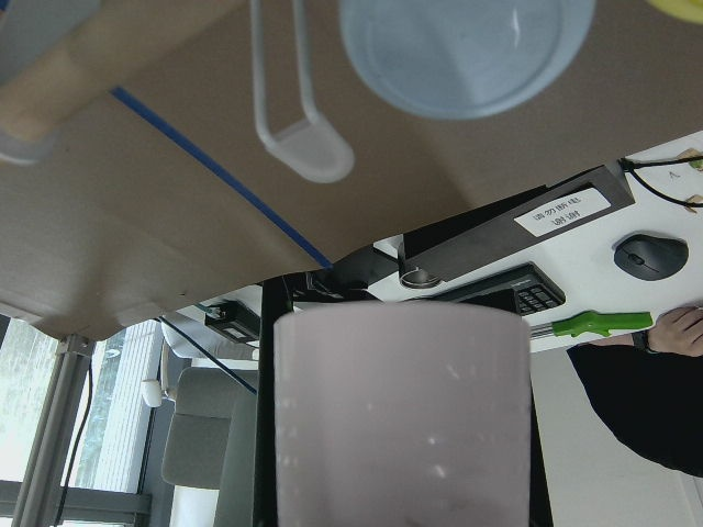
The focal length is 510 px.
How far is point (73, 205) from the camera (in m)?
0.42
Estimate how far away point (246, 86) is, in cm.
32.2
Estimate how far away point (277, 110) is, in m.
0.34
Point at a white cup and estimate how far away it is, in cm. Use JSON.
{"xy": [403, 397], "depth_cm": 9.8}
